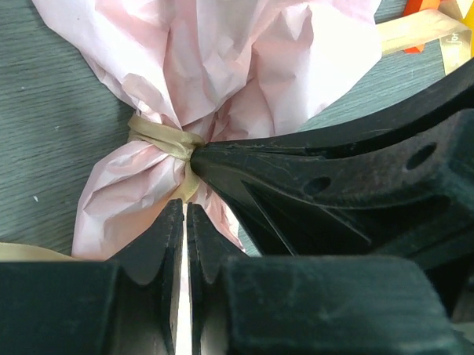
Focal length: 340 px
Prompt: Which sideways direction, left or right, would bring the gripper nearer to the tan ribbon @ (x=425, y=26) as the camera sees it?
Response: Right

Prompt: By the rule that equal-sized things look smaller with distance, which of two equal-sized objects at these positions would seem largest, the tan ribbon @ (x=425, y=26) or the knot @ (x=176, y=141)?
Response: The knot

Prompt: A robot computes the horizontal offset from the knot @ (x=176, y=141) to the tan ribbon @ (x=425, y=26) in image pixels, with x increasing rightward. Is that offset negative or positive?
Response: Positive

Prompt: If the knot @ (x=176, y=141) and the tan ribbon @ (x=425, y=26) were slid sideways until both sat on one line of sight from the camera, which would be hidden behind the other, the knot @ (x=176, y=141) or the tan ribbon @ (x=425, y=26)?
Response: The tan ribbon

